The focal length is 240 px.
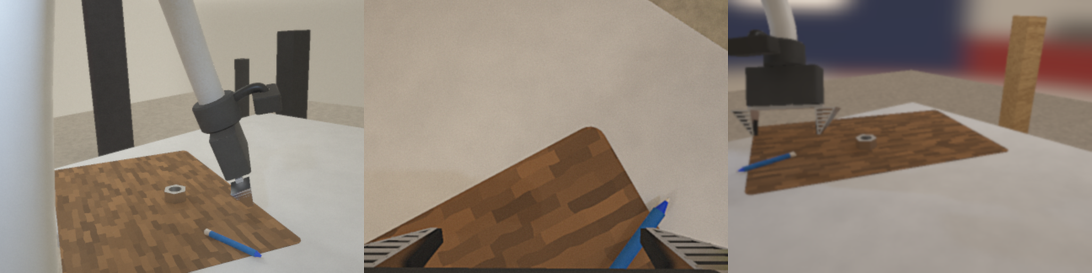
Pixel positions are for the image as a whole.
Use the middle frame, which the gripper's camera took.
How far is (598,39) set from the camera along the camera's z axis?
0.712ft

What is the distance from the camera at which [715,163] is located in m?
0.182

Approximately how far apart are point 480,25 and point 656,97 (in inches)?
6.93

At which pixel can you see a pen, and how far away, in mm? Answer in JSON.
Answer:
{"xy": [634, 240], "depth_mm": 170}

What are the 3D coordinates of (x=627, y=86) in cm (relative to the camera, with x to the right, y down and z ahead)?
(7.0, -4.3, 20.5)

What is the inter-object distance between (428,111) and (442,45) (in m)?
0.067

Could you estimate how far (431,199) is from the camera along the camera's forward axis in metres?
0.206

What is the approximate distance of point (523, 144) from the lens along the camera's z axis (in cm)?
20.5

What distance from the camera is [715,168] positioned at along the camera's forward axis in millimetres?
182

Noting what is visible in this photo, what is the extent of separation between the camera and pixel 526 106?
0.213 metres

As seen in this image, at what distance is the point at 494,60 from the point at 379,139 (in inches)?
5.19

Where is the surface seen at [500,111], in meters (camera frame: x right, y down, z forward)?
(-0.041, -0.022, 0.215)

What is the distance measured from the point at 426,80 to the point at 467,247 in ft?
0.518

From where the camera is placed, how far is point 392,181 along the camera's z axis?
0.701 ft

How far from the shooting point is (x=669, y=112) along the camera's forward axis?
19.5cm

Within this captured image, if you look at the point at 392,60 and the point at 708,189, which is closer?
the point at 708,189

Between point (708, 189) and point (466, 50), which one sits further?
point (466, 50)
